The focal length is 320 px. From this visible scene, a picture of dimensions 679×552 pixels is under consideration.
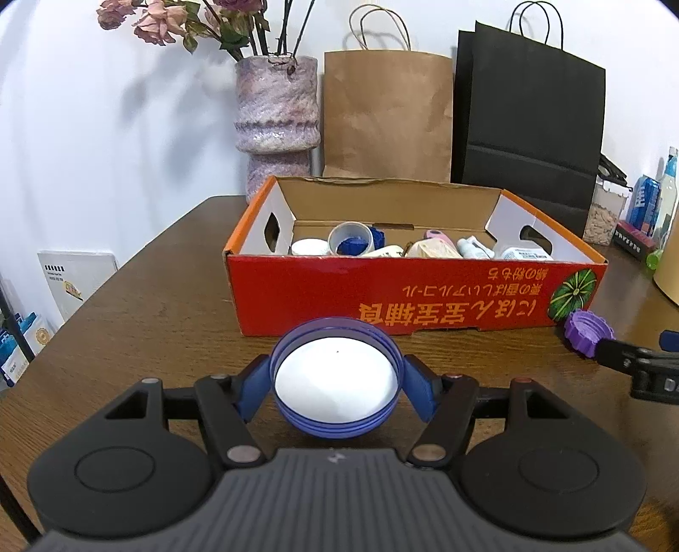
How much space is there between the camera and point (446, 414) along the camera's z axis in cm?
7.6

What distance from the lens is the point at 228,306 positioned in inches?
10.67

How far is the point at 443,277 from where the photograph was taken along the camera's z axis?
212mm

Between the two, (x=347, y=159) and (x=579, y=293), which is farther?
(x=347, y=159)

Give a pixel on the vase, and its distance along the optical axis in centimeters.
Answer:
[277, 114], 39.1 centimeters

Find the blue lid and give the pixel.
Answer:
[335,377]

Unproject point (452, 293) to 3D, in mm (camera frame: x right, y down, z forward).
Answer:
(83, 7, 220)

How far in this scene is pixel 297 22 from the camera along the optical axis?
1.346ft

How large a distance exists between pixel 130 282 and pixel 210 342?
6.02 inches

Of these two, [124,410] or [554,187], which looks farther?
[554,187]

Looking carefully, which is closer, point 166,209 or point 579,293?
point 579,293

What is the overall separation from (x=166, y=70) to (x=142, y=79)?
0.064 meters

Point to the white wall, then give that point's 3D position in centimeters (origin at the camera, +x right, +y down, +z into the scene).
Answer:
[106, 140], at (-53.8, -33.1, 53.4)

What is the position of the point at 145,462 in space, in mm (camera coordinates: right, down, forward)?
(-39, 37, 49)

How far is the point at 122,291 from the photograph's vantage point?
28.3cm

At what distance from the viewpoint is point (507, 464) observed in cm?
5.0

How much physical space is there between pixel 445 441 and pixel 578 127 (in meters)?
0.545

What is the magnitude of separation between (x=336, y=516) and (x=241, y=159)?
61.2 cm

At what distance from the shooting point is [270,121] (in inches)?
15.54

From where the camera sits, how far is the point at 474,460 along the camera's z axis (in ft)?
0.176
